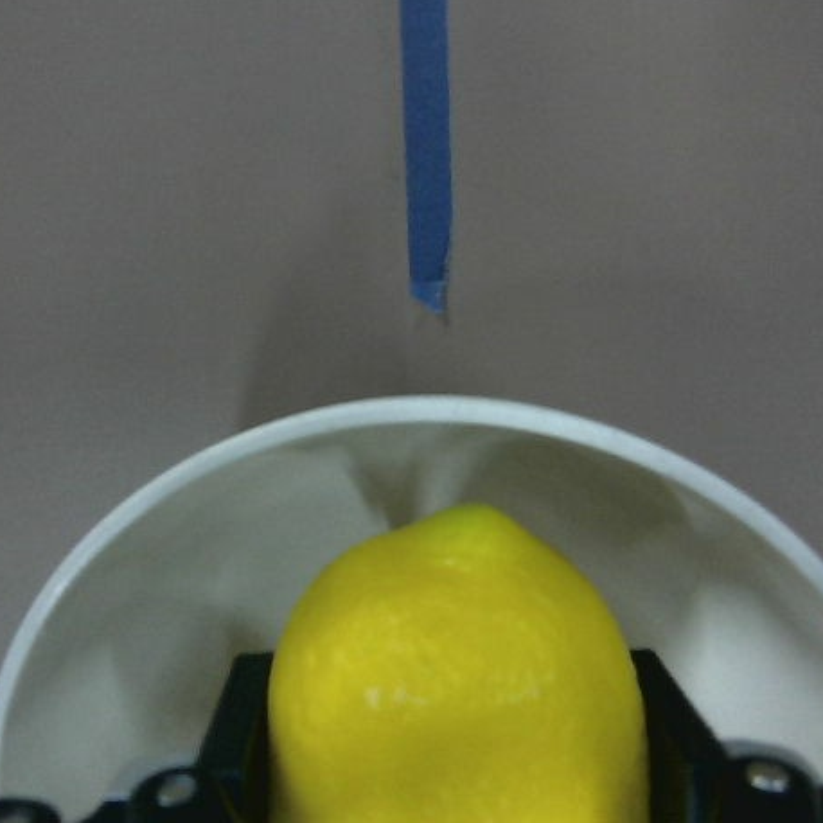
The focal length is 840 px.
[request] What's the approach distance from the fingertips to the bowl @ (x=191, y=572)?
[reply] About 0.6 inches along the axis.
[request] right of the claw: the bowl @ (x=191, y=572)? Return a boolean.
[reply] False
[request] Looking through the gripper camera, what's the vertical distance between the gripper's aim line and the bowl @ (x=191, y=572)?
[reply] Looks like 0.7 inches up.
